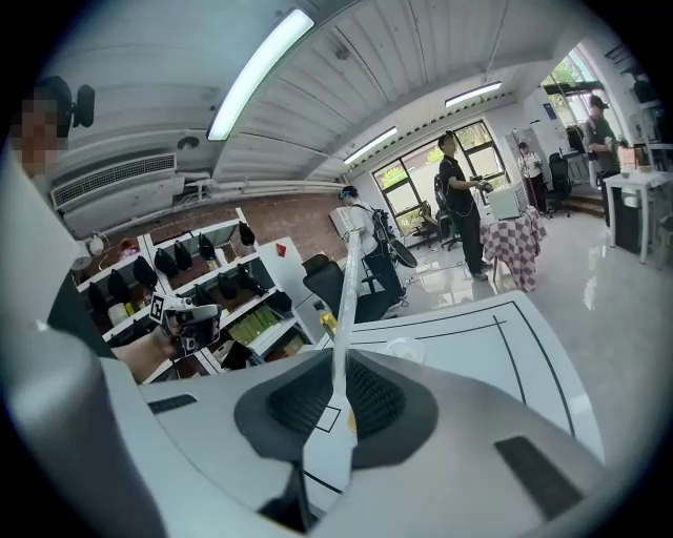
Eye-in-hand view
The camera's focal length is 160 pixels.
Using depth, how far is the spot at (265, 322) from the spot at (392, 178)? Tell me briefly. About 5.03 m, straight-line.
Which is farther out, the spot at (441, 270) or the spot at (411, 303)? Answer in a sentence. The more distant is the spot at (441, 270).
What's the distance from my viewpoint to the spot at (329, 130)? Tell me briefly. 2.25 m or so.
The spot at (392, 178) — depth? Answer in a sentence. The depth is 4.40 m.
